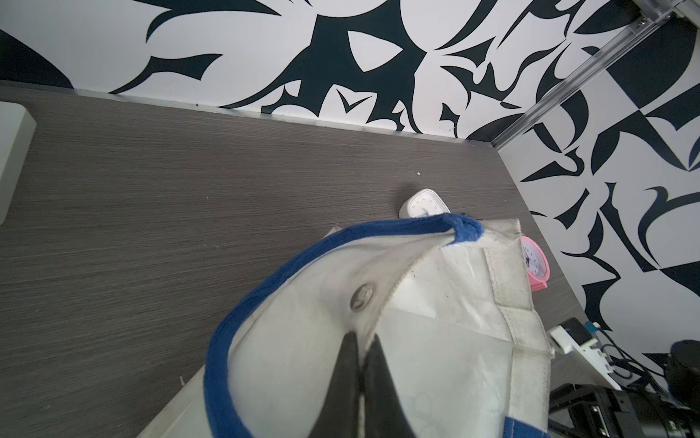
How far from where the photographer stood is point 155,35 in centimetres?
34.5

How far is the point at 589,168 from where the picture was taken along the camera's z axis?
66.2 cm

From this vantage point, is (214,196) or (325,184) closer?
(214,196)

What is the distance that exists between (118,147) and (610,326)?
1106mm

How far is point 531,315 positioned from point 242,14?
497mm

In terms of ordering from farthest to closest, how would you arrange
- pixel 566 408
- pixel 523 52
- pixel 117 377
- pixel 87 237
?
1. pixel 523 52
2. pixel 566 408
3. pixel 87 237
4. pixel 117 377

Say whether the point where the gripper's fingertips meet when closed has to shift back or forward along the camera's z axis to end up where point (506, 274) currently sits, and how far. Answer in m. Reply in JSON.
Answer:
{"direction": "forward", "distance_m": 0.120}

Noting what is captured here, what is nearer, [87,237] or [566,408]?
[87,237]

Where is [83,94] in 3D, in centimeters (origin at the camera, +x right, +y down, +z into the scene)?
(-39.8, -15.8, 35.6)

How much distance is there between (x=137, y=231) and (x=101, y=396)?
0.533 ft

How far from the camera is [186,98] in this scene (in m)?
0.430

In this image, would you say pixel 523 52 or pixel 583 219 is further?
pixel 583 219

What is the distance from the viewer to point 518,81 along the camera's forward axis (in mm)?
638

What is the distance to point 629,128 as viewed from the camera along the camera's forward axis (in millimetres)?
592

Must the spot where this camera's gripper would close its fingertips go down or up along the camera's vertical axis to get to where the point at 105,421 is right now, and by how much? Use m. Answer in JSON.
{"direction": "down", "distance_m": 0.136}

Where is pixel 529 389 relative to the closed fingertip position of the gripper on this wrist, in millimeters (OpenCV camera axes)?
(155, 98, 122)

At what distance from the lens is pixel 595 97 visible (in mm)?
645

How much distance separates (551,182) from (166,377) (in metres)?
0.962

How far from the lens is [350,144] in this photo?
543mm

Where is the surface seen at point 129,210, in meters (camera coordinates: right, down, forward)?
(-0.291, -0.001, 0.314)

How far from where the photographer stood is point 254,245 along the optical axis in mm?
360

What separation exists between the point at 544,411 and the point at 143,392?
381 mm

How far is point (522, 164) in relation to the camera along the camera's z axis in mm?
809

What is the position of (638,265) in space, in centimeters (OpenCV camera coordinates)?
(68.4, 12.5, 59.1)

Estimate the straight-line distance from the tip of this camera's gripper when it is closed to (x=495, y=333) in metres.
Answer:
0.190

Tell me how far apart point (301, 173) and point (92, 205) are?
27.7 cm

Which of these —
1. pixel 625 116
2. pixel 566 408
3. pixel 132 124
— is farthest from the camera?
pixel 625 116
